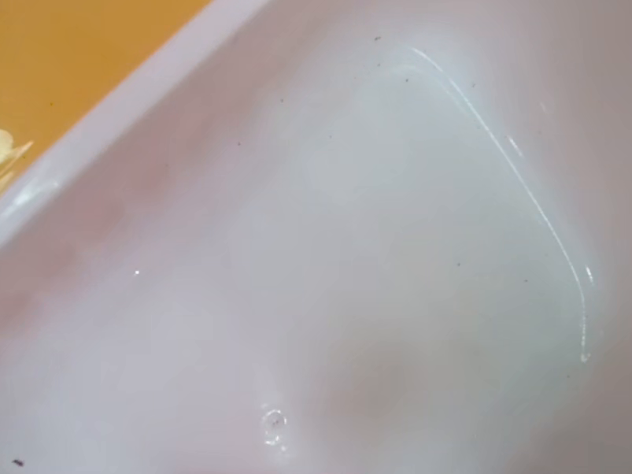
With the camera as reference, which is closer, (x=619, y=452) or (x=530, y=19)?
(x=530, y=19)

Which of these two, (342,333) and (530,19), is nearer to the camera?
(530,19)

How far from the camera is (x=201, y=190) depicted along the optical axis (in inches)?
5.77

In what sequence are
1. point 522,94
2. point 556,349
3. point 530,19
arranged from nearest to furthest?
1. point 530,19
2. point 522,94
3. point 556,349

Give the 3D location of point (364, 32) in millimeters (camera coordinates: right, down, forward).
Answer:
(13, -52, 154)

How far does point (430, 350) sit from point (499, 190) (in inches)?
2.05

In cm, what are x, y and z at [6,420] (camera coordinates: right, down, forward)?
(-8.4, 4.7, 13.5)

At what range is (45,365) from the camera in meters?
0.14

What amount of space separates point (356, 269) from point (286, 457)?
5.8cm

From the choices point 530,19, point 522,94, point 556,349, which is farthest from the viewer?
point 556,349

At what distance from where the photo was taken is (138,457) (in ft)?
0.48

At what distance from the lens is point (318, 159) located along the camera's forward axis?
0.16 meters

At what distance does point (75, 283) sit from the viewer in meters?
0.14

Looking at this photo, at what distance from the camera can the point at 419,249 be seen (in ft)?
0.55

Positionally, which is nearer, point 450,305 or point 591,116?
point 591,116

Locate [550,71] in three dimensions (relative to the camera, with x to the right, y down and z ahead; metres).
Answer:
(0.060, -0.039, 0.144)

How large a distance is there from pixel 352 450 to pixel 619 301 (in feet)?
0.31

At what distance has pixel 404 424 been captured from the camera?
167 millimetres

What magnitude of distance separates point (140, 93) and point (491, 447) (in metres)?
0.15

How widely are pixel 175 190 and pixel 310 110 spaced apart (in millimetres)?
44

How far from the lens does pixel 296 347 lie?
157 millimetres

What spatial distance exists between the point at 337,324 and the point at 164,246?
0.06 metres

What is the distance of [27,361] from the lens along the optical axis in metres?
0.14
